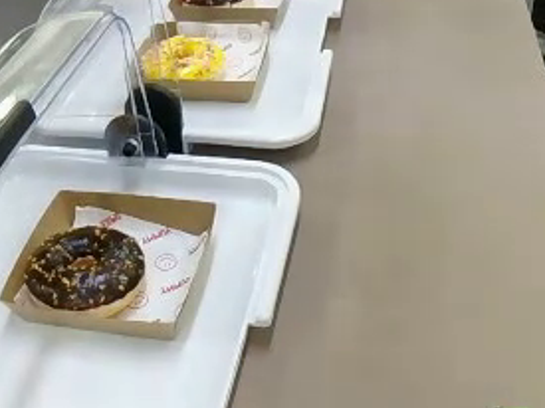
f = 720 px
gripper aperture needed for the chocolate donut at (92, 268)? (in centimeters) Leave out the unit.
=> 8.8
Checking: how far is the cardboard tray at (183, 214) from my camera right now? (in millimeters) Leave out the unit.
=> 588
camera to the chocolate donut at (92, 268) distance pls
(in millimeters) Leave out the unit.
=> 540
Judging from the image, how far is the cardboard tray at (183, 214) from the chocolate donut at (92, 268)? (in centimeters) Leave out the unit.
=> 9.2
